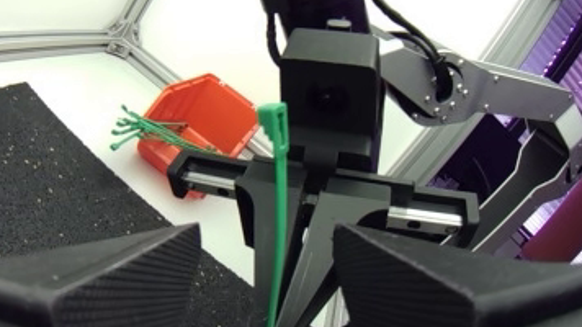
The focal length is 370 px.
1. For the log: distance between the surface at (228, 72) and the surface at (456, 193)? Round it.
71 centimeters
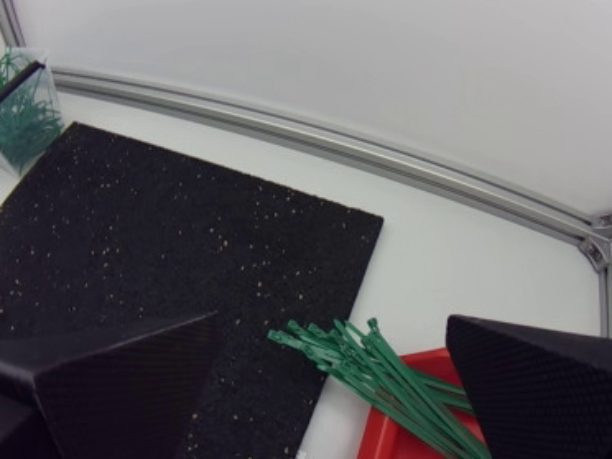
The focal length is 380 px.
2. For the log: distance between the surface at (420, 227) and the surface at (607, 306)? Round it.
31 centimeters
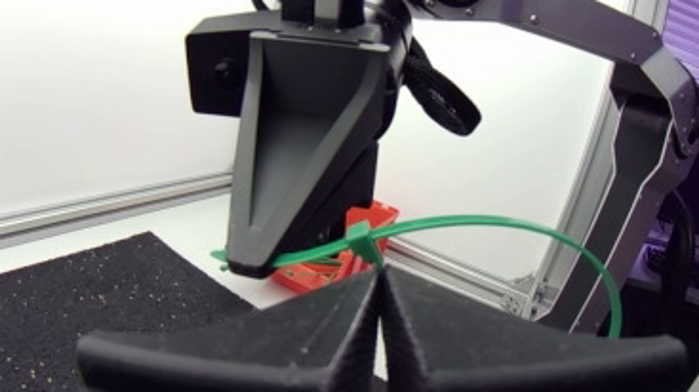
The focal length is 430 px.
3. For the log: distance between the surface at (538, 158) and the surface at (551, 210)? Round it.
10 centimeters
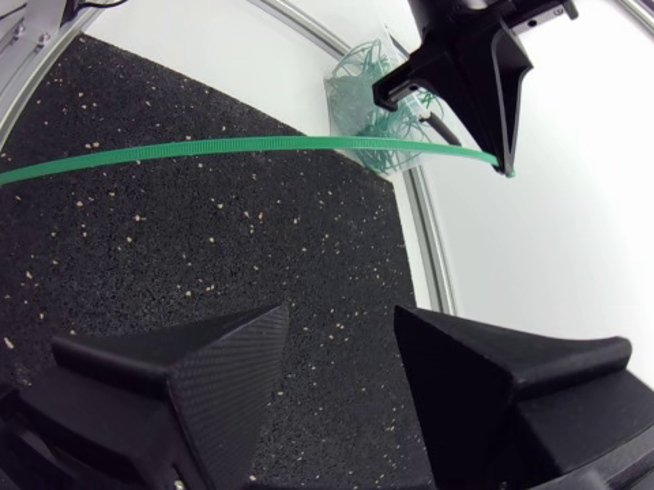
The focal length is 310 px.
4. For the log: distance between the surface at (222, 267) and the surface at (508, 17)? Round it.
30 centimeters
